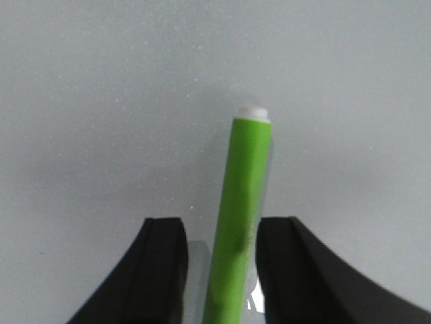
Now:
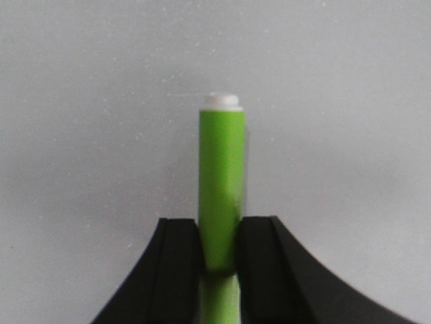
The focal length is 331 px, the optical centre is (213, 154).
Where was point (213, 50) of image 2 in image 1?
[212, 76]
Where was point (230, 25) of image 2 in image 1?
[226, 55]
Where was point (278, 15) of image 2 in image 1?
[267, 45]
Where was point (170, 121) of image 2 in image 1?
[176, 137]
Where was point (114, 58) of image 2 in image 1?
[128, 85]
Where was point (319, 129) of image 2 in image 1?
[307, 141]
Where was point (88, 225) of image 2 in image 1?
[105, 231]
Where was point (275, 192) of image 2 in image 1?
[270, 197]
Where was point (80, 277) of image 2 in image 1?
[98, 278]
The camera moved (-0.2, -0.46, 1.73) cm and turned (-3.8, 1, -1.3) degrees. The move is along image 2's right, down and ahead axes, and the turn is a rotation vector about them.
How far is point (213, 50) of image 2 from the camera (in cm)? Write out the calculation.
In image 1: (212, 76)
Lens distortion: small
With the camera's turn undone = (212, 76) rotated by (3.8, -1, 1.3) degrees = (208, 52)
Shift in x = 208 - 213 = -5 px, too small to triangulate
Estimated depth ≈ 11.9 cm
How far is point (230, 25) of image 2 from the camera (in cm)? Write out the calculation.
In image 1: (226, 55)
Lens distortion: small
With the camera's turn undone = (226, 55) rotated by (3.8, -1, 1.3) degrees = (223, 31)
Shift in x = 223 - 230 = -7 px, too small to triangulate
Estimated depth ≈ 11.8 cm
